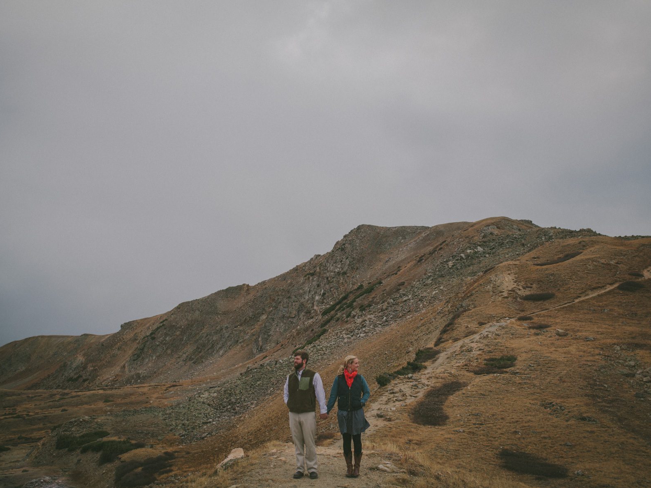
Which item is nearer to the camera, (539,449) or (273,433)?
(539,449)

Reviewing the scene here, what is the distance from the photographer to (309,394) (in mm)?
8274

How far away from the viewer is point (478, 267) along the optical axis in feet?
135

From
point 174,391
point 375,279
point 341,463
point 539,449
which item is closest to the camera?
point 341,463

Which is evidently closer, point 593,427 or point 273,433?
point 593,427

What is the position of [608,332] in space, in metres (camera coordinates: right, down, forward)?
(16.10, 5.07, 19.80)

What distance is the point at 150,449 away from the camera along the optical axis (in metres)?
23.4

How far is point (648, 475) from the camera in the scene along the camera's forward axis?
9605mm

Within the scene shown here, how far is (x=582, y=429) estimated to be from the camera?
40.5ft

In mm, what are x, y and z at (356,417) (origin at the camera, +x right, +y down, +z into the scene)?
(747, 4162, 8426)

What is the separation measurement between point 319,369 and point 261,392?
6.83 m

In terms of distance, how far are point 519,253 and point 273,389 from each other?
31050 millimetres

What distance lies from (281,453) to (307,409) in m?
4.40

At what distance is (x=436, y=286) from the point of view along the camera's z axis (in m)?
41.7

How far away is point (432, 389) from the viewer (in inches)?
694

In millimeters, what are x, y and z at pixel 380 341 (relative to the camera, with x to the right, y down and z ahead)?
(5268, 9350, 33650)

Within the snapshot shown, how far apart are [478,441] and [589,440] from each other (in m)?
3.51

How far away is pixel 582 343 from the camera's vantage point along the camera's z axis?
18993mm

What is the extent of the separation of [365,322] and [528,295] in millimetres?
19765

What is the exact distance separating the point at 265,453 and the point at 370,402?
794 cm

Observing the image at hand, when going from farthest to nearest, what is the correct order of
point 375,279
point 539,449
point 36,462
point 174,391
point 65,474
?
point 375,279 → point 174,391 → point 36,462 → point 65,474 → point 539,449

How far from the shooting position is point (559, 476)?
9.93 m

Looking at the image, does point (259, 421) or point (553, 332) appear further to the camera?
point (259, 421)
